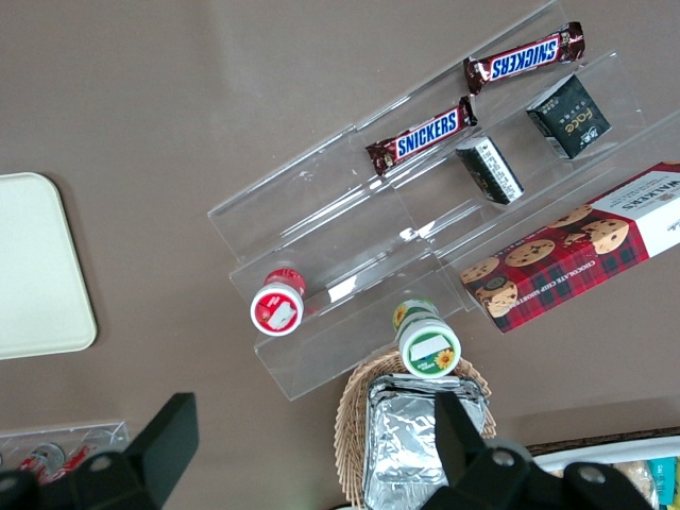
Operator: Tell me how far into the scene point (305, 139) sits, measured from the camera.
Robot: 554 mm.
Operator: Tell me how far into the scene point (337, 328) sits, measured from the camera.
Robot: 526 mm.
Operator: Tell me how far into the scene point (422, 408) sits, measured from the camera.
Robot: 560 mm.
Operator: Tell me how far into the scene point (148, 213) sits, measured from the camera.
Robot: 570 mm.
Operator: Tell me how far into the scene point (383, 377) sits, measured from the camera.
Robot: 573 mm.
Operator: Tell me how far into the scene point (590, 247) sits, measured from the camera.
Robot: 386 mm.
Operator: how far away is point (422, 408) from point (305, 139)
Robot: 388 mm.
Operator: Looking at this photo, what's the depth of point (123, 400)?
Robot: 647 mm.
